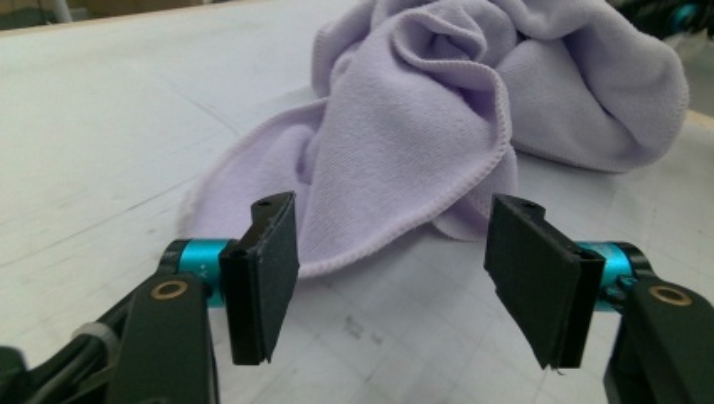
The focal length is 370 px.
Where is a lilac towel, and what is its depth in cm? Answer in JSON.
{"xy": [455, 79], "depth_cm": 16.8}
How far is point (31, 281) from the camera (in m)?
0.133
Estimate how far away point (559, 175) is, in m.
0.235
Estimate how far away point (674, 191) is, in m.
0.243
